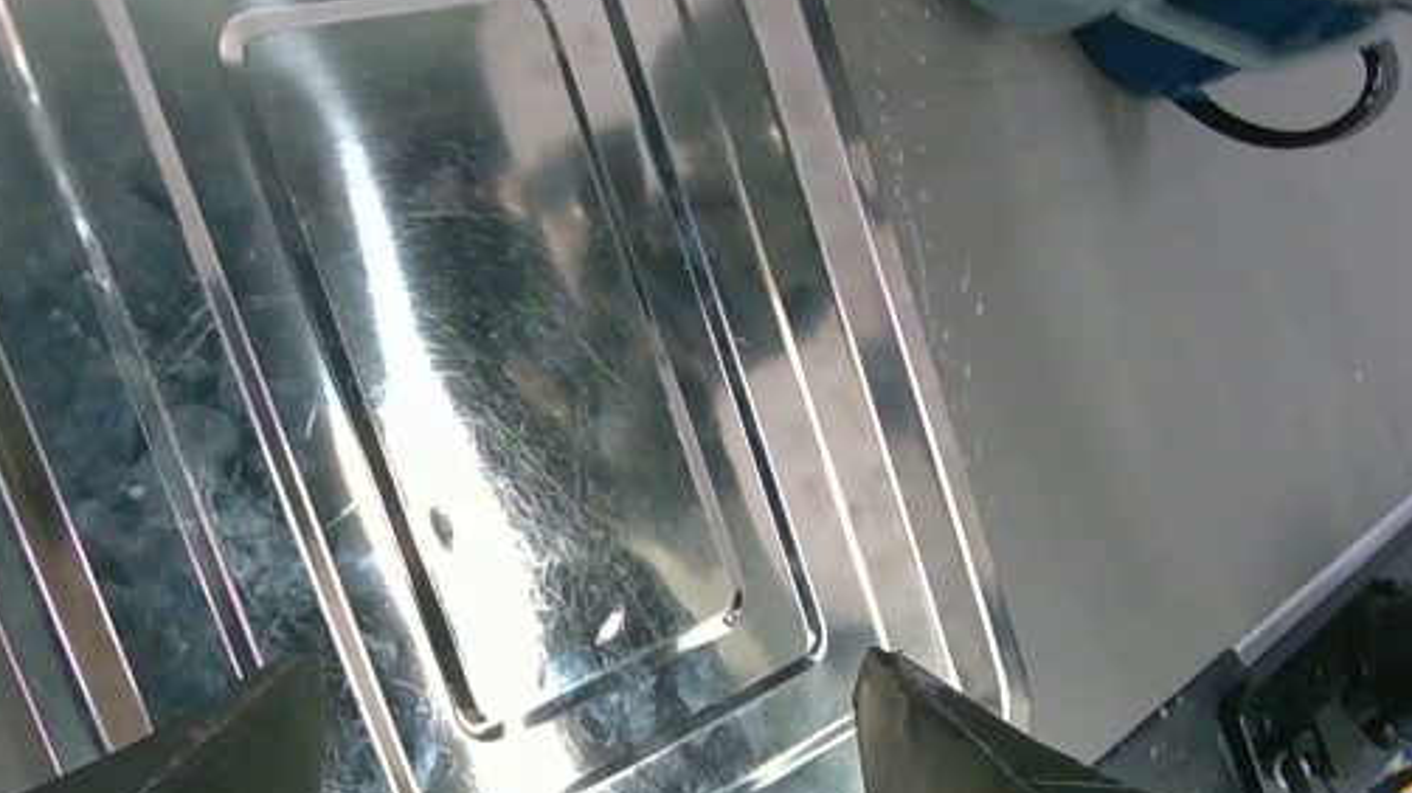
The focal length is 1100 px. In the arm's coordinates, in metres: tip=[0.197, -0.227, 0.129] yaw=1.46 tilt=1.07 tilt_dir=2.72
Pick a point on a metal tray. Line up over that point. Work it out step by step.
Metal tray: at (381, 274)
Going straight down, the gripper lands at: (344, 680)
Error right in the image ≈ 0.005 m
Error up in the image ≈ 0.095 m
Image right, in the arm's axes = (cos(yaw), sin(yaw)) = (cos(1.46), sin(1.46)) = (0.111, 0.994)
Image up, in the arm's axes = (-sin(yaw), cos(yaw)) = (-0.994, 0.111)
Move = error right × image right + error up × image up = 0.005 × (0.111, 0.994) + 0.095 × (-0.994, 0.111) = (-0.094, 0.016) m
New position = tip + move = (0.197, -0.227) + (-0.094, 0.016) = (0.103, -0.211) m
Distance to move = √((-0.094)² + 0.016²) = 0.095 m
Lined up before the move (within 0.02 m)? 0.095 ≥ 0.02, so no
